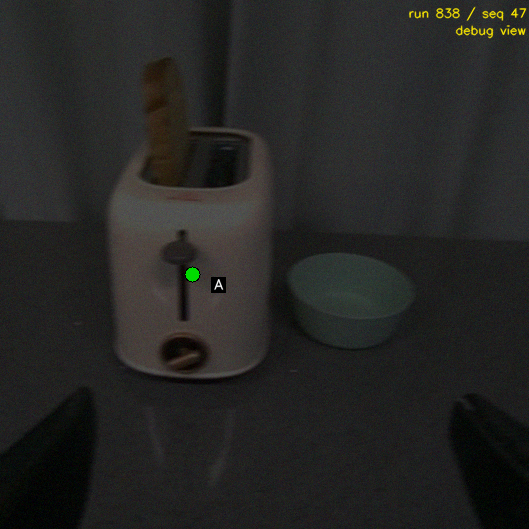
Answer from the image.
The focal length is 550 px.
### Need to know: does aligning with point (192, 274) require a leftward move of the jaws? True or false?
true

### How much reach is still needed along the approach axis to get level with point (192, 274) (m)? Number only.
0.275

